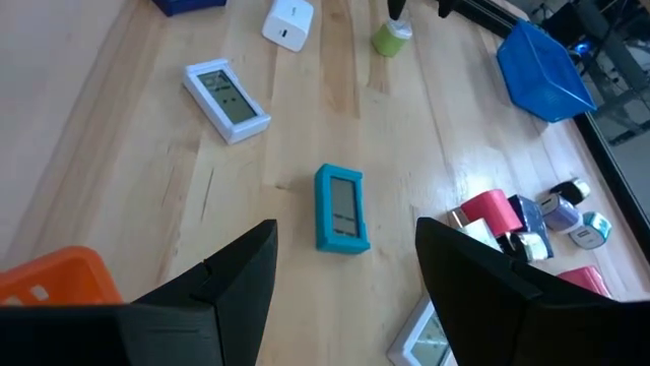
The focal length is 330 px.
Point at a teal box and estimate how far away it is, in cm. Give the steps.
Location: (341, 237)
Edges: (340, 166), (343, 253)
Apparent span = √((343 - 340)² + (253 - 166)²) = 87 px
Physical span ≈ 6.6 cm
Depth = focal length · physical span / apparent span = 330 · 6.6 / 87 = 25.0 cm
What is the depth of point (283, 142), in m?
0.26
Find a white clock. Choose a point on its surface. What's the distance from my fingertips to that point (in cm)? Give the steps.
Where the fingertips would meet: pixel (355, 236), depth ≈ 10.9 cm
White clock: pixel (240, 120), depth ≈ 23.5 cm
Forward = object depth - fingertip depth = 23.5 - 10.9 = 12.6 cm
Right of the fingertips ≈ -7.0 cm
Down from the fingertips ≈ -6.1 cm
Distance = √(forward² + right² + down²) = √(12.6² + (-7.0)² + (-6.1)²) = 15.7 cm
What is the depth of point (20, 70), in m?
0.20
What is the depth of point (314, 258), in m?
0.23
